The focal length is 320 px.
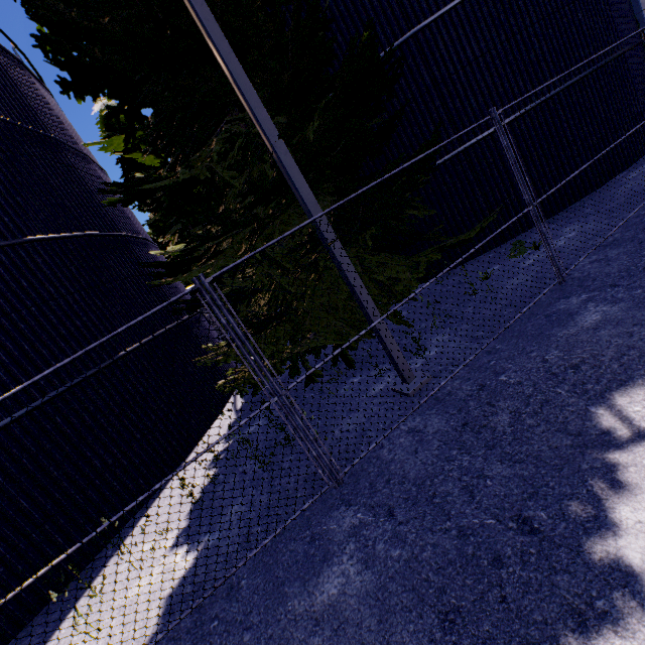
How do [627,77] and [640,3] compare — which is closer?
[627,77]

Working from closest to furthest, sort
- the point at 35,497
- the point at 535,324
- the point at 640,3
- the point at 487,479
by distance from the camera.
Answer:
the point at 487,479
the point at 535,324
the point at 35,497
the point at 640,3

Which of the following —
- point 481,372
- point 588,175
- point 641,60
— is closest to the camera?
point 481,372

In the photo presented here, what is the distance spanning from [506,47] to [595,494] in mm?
10477

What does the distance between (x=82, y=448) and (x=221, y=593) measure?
14.9 feet

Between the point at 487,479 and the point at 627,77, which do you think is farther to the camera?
the point at 627,77

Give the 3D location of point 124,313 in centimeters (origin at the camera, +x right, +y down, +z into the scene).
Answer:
(-510, -22, 830)

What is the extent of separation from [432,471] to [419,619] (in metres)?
1.40

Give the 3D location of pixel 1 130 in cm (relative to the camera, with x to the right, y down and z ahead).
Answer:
(-759, -454, 762)

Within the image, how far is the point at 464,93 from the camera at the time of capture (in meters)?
8.55

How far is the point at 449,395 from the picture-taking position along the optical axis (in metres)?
4.64

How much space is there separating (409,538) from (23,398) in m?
7.04

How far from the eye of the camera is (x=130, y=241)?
10070 mm

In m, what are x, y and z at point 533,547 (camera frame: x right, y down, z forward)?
(1.75, 1.87, 2.68)

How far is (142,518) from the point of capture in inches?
252

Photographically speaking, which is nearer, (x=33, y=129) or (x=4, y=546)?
(x=4, y=546)

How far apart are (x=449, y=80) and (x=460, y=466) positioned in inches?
375

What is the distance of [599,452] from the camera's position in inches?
124

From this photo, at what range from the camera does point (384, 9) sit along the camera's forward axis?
8.16m

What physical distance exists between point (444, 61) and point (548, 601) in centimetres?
1077

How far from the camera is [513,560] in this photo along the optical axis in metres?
2.66

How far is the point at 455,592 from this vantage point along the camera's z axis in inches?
104

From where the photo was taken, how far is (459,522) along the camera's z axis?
10.1 feet
